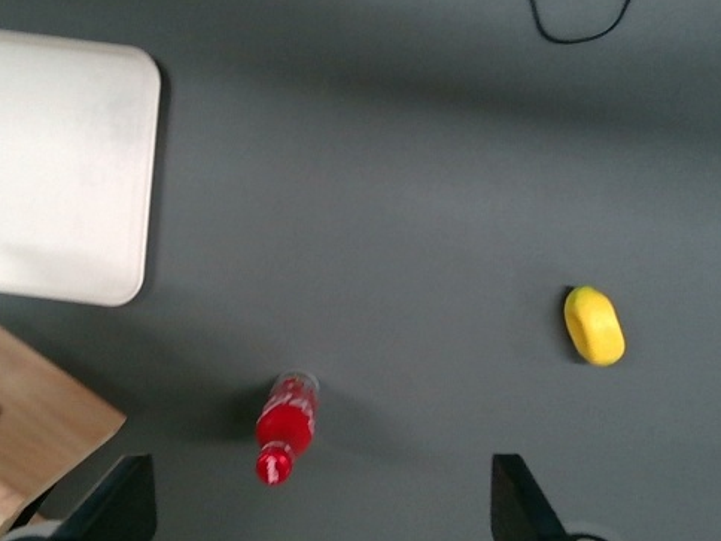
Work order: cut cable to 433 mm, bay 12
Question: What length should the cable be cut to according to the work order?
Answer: 433 mm

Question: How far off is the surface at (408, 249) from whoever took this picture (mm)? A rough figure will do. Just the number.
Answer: 625

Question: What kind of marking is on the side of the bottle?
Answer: White lettering

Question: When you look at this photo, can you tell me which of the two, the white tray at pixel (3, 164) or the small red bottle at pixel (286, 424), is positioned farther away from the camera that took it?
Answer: white tray

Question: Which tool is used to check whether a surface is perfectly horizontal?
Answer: A spirit level

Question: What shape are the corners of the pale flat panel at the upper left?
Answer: Rounded

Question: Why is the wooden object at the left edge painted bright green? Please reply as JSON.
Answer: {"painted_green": false, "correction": "The wooden object is a light brown wood color, not bright green."}

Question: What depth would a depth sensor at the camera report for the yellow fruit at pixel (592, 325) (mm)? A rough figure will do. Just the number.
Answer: 587

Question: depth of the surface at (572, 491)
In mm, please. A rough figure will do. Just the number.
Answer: 661

